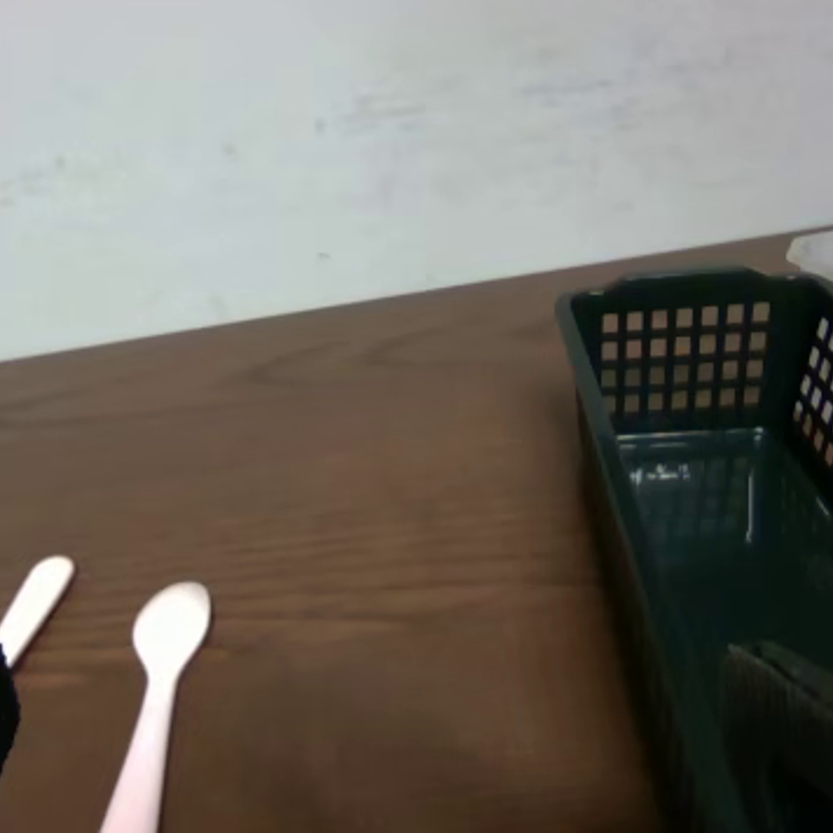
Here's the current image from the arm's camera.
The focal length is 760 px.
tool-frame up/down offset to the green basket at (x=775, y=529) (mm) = 122 down
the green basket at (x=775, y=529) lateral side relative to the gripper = right
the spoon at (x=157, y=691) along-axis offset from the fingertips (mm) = 154
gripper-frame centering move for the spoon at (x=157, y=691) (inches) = 3 to the left; 6 down
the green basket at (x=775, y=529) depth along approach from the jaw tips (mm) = 208
